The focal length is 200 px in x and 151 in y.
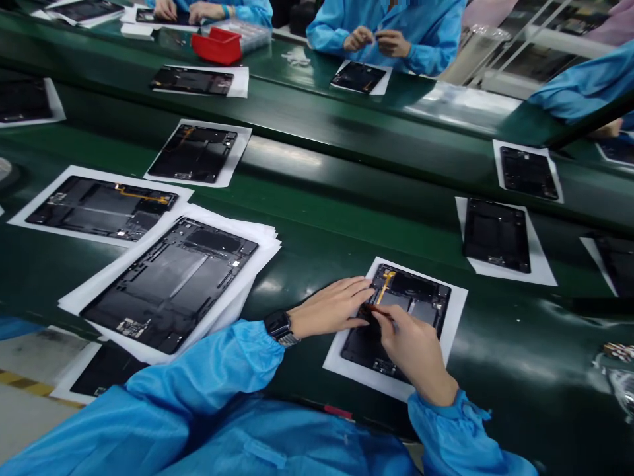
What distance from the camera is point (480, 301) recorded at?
17.34 inches

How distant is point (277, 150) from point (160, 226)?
0.392 meters

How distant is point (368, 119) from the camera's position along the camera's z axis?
0.669 meters

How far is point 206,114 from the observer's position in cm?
55.7

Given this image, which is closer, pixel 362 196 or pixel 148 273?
pixel 148 273

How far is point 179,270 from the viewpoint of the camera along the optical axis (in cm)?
31.2

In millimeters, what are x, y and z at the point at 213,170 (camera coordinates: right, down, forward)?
(-252, -215, 481)

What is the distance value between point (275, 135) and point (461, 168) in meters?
0.543

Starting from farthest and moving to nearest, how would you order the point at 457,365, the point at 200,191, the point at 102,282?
the point at 200,191
the point at 457,365
the point at 102,282

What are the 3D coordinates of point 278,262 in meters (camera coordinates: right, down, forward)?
(-0.082, 0.066, 0.413)

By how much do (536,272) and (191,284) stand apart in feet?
2.381

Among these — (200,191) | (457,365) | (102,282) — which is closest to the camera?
(102,282)

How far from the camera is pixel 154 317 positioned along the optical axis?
0.273 metres

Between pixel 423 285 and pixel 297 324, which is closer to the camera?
pixel 297 324

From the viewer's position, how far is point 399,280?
0.427 metres

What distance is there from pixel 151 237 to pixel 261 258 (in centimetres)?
19.3

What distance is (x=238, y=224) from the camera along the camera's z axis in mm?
366

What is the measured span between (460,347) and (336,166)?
22.67 inches

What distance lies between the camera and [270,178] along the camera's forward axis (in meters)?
0.499

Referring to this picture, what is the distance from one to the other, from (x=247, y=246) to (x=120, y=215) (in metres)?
0.291

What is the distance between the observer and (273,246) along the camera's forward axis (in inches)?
13.85

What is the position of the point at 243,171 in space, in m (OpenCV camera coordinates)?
(-0.184, -0.220, 0.501)
